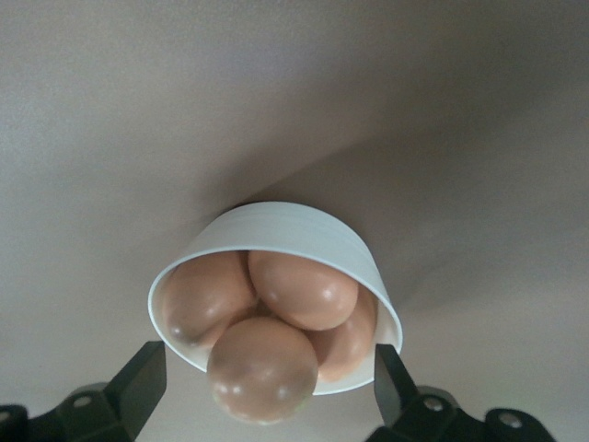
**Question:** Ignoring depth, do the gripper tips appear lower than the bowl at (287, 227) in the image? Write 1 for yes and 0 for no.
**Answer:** 1

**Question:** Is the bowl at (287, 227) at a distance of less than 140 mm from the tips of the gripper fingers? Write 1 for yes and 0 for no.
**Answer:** 1

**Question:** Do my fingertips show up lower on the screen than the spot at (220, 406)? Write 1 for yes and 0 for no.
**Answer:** 0

